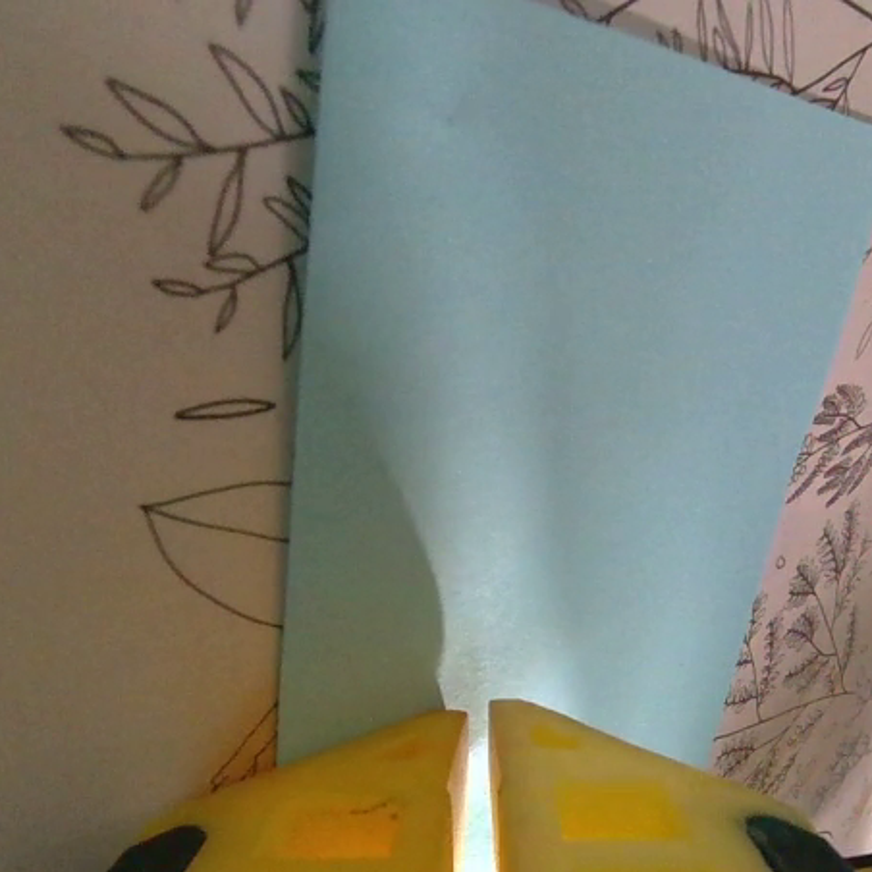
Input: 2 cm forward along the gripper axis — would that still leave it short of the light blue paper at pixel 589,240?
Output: no
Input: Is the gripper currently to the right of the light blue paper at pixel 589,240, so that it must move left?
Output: no
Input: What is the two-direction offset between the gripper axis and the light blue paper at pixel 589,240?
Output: right 1.1 cm, then up 5.9 cm
